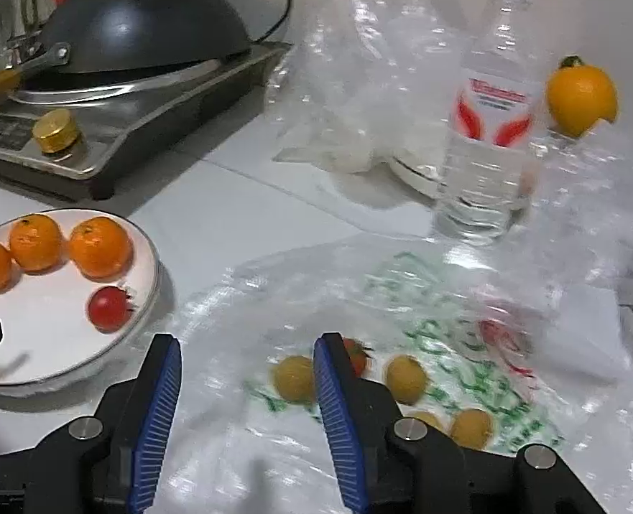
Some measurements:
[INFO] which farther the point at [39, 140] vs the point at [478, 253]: point at [39, 140]
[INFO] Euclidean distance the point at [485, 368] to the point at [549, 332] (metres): 0.044
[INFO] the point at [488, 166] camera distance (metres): 0.287
